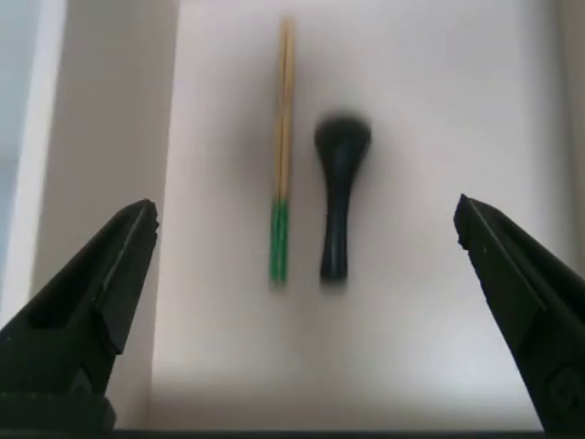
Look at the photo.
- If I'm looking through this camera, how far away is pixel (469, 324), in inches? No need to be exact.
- 12 in.
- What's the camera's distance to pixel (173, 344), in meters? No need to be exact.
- 0.34 m.
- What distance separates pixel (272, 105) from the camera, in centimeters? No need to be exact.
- 37 cm.
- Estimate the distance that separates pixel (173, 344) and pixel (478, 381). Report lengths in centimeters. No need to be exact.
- 25 cm.
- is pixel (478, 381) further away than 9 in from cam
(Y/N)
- Y.
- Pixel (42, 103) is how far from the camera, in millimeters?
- 235 mm.
